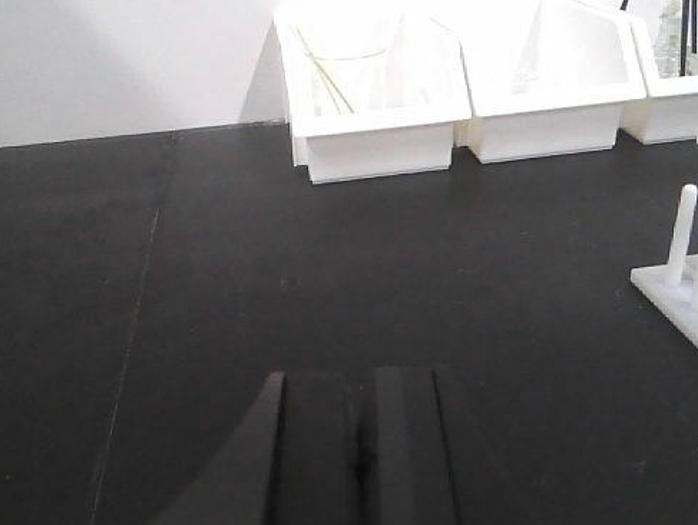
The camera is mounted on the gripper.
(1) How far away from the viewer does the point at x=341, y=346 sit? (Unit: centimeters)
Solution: 42.0
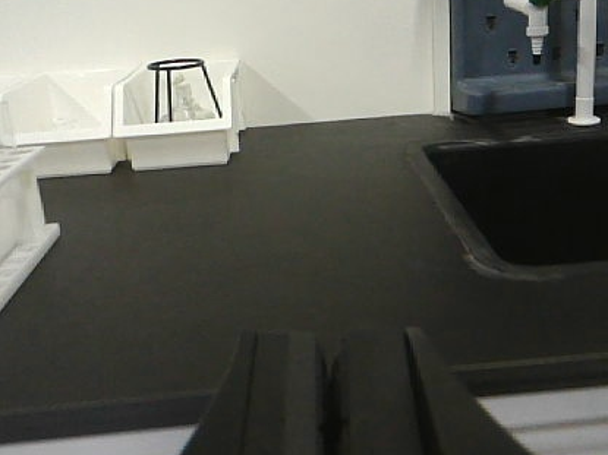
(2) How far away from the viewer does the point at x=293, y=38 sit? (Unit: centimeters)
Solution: 114.7
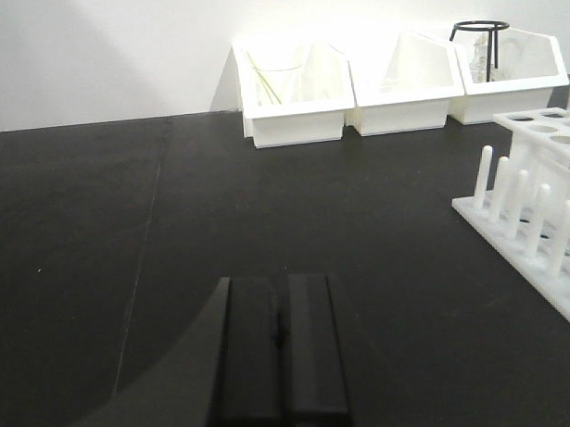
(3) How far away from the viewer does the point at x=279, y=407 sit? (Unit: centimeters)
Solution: 7.5
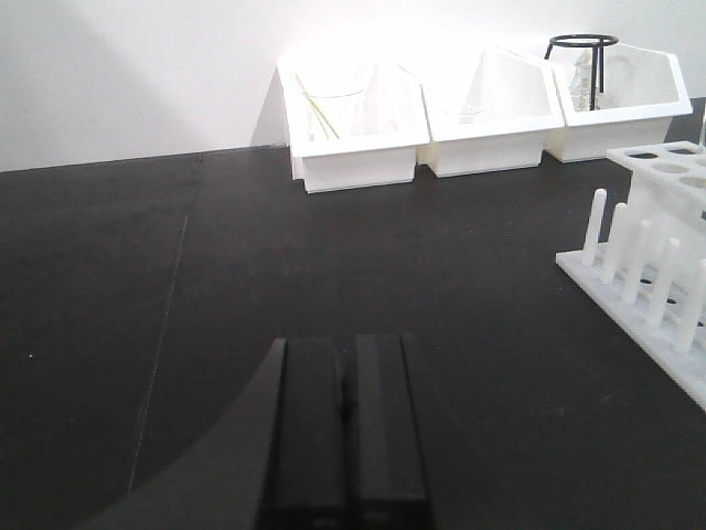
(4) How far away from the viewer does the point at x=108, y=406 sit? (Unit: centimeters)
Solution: 34.3
